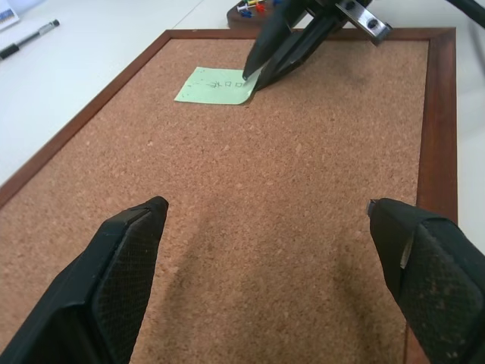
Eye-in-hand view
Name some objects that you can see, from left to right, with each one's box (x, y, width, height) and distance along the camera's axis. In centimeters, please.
cork board: [0, 39, 431, 324], 15.0 cm
black pen: [0, 20, 60, 41], 44.9 cm
brown wooden tray: [227, 1, 47, 28], 34.7 cm

